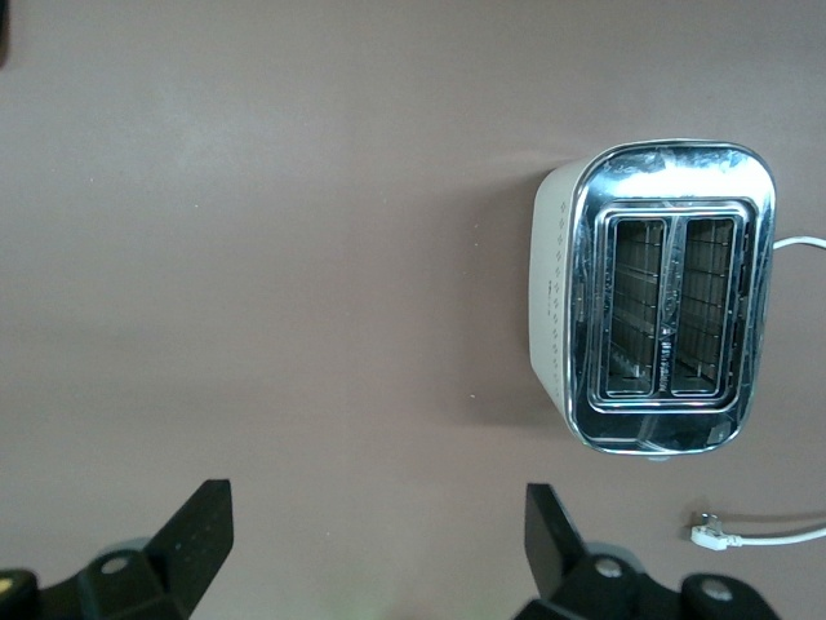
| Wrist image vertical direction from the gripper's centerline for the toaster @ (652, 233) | up |
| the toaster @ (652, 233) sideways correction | 20 centimetres to the right |
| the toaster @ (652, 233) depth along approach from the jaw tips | 23 centimetres |
